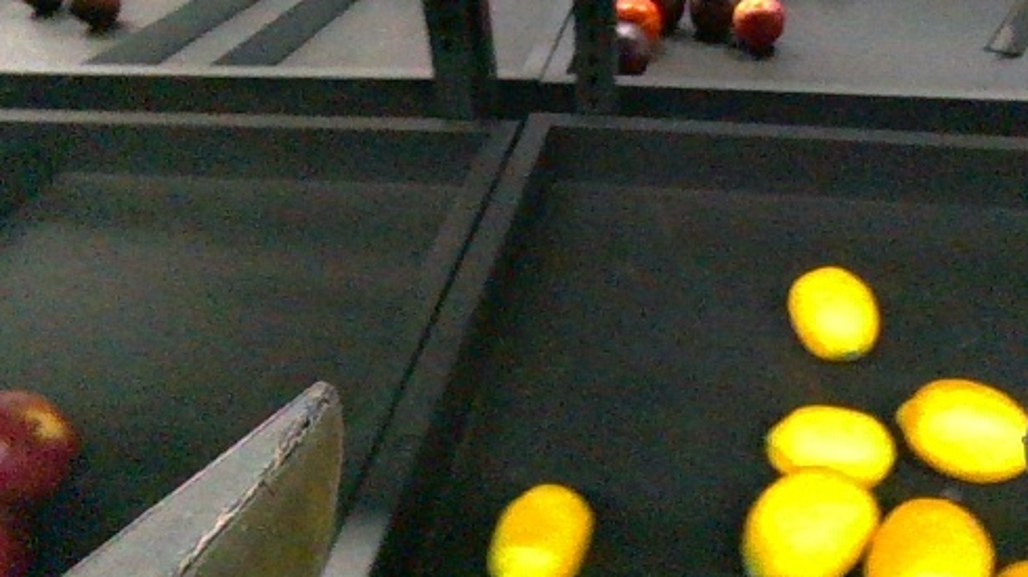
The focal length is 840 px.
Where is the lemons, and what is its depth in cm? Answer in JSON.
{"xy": [544, 542], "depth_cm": 51.4}
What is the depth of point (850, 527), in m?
0.513
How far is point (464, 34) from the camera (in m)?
0.876
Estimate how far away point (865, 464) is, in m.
0.564
